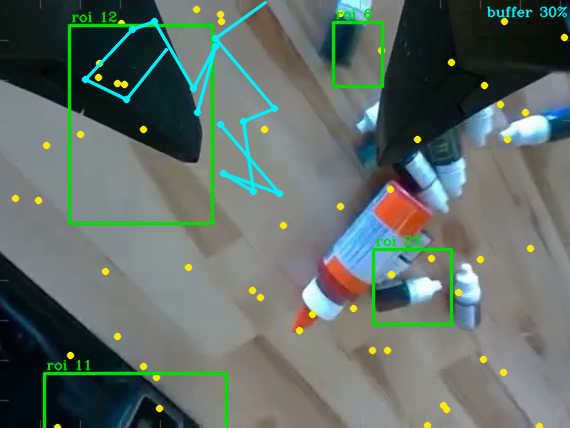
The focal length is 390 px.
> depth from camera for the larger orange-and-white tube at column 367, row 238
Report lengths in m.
0.23 m
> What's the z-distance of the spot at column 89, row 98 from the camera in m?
0.07 m
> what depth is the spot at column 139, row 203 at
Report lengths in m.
0.25 m
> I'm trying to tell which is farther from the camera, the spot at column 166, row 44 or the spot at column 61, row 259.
the spot at column 61, row 259
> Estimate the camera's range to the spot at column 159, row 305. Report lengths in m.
0.28 m
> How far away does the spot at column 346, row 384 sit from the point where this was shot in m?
0.31 m
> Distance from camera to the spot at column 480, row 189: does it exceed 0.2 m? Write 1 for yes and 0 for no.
1
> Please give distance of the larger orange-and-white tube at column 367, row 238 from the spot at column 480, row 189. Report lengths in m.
0.09 m
